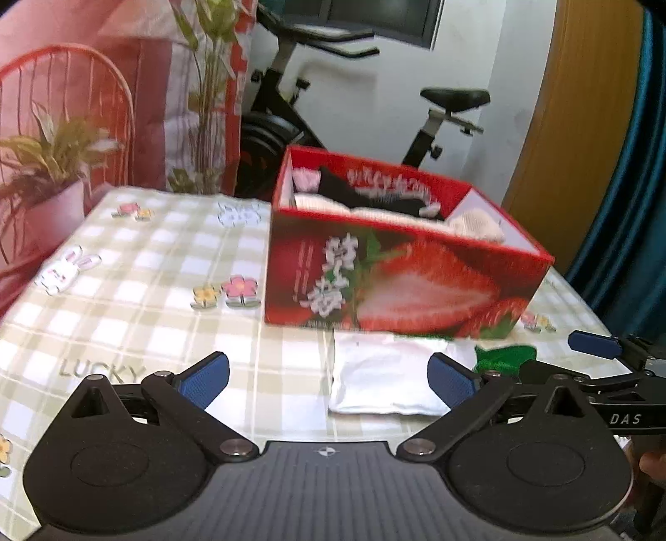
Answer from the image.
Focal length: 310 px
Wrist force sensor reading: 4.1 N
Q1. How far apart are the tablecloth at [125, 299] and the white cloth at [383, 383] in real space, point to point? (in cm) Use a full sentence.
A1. Measured point to point, the tablecloth at [125, 299] and the white cloth at [383, 383] are 28.6 centimetres apart.

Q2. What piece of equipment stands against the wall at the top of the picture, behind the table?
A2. An exercise bike

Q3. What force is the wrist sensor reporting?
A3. The wrist sensor is reporting a force of 4.1 N.

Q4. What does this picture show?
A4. A black gripper is in front of a table with a checked cloth, on which sit an open red box of fabric items, a white item and a green item, with an exercise bike behind.

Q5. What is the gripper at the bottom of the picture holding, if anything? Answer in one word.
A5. Nothing

